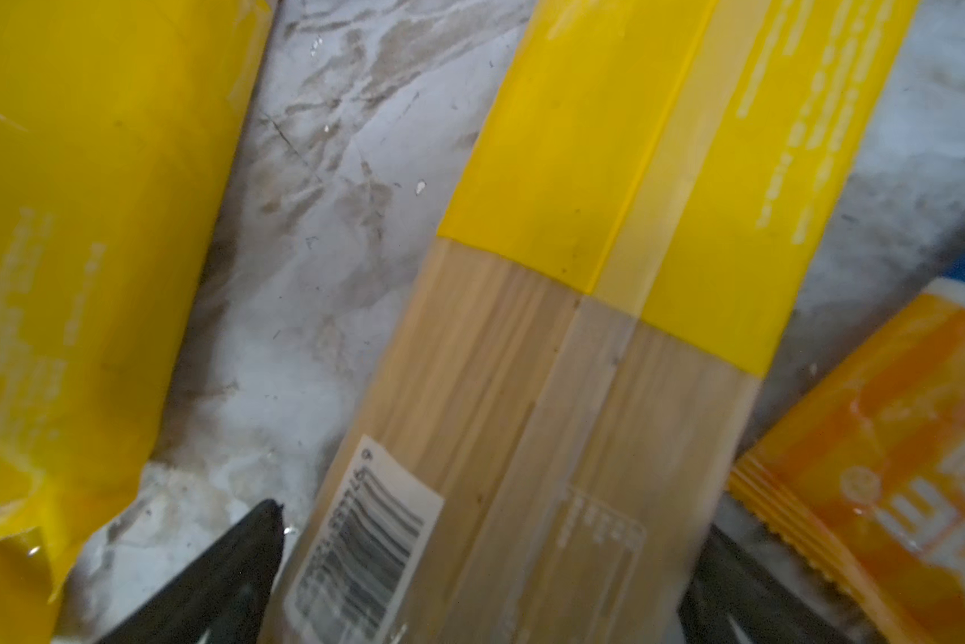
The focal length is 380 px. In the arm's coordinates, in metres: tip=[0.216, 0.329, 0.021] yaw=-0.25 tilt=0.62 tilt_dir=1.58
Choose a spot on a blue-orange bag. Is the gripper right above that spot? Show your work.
Blue-orange bag: at (878, 464)
Where the gripper would land: (469, 520)
Offset right in the image ≈ 0.093 m
Offset up in the image ≈ 0.015 m
Image right, in the arm's axes = (cos(yaw), sin(yaw)) = (cos(-0.25), sin(-0.25)) = (0.969, -0.247)
Image up, in the arm's axes = (-sin(yaw), cos(yaw)) = (0.247, 0.969)
Move = offset right × image right + offset up × image up = 0.093 × (0.969, -0.247) + 0.015 × (0.247, 0.969) = (0.094, -0.008) m
Target = tip + move = (0.216, 0.329) + (0.094, -0.008) = (0.310, 0.321) m
Length of the move = √(0.094² + (-0.008)²) = 0.094 m
Lined up (within 0.02 m)? 0.094 ≥ 0.02, so no
